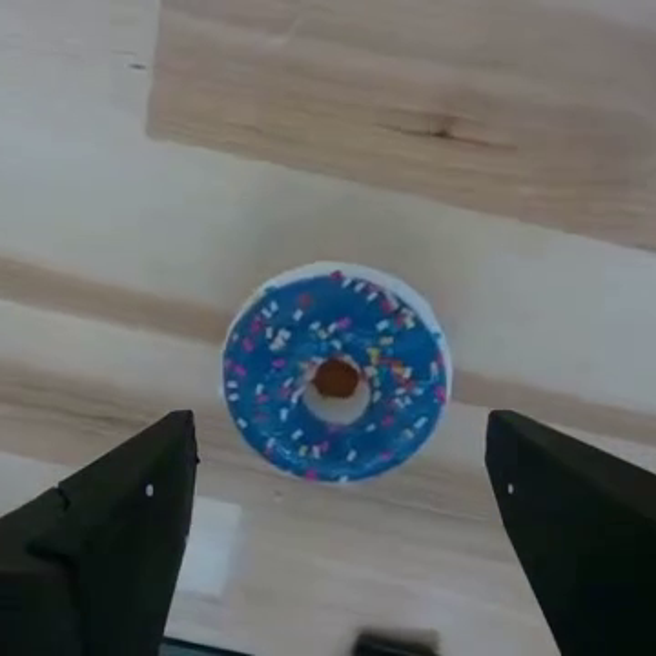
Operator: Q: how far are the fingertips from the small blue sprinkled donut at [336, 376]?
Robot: 1.6cm
